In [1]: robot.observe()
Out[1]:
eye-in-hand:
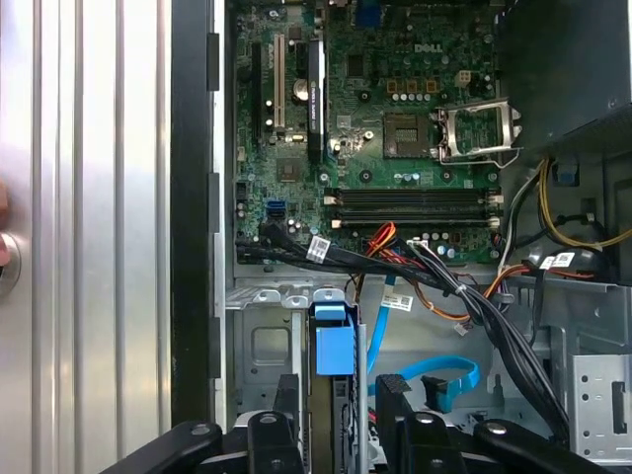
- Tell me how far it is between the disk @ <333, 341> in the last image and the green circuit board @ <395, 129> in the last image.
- 22.6 centimeters
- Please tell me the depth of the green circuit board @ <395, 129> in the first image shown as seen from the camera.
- 36.4 centimeters
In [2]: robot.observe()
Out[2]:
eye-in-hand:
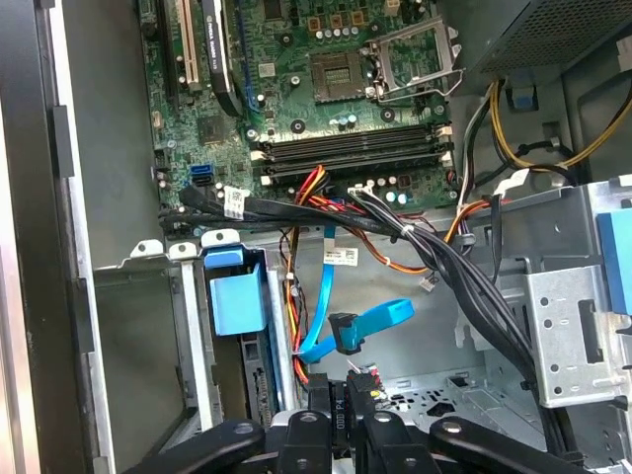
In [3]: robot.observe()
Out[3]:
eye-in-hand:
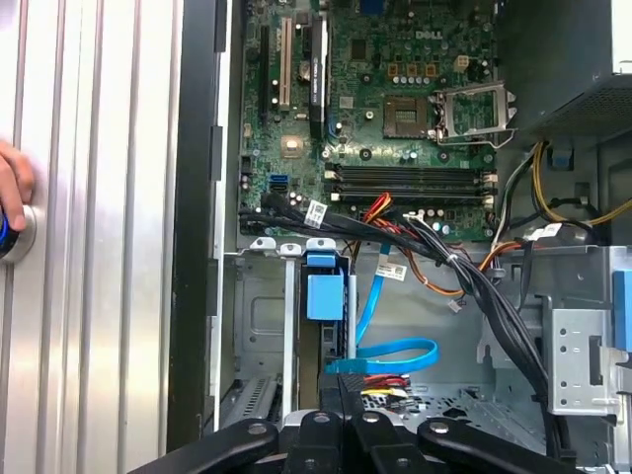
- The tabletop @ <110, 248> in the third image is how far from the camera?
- 39.4 centimeters
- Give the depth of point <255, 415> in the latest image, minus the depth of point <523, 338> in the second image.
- 6.0 centimeters
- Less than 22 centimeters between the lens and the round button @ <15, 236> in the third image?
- nope
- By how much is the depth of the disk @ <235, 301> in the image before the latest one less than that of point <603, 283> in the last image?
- 5.3 centimeters
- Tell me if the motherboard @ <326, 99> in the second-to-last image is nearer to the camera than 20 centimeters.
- nope
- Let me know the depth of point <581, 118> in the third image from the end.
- 26.6 centimeters
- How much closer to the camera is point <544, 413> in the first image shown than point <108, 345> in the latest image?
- 14.0 centimeters
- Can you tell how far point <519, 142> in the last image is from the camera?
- 37.1 centimeters
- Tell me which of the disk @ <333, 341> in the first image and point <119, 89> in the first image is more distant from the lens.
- point <119, 89> in the first image
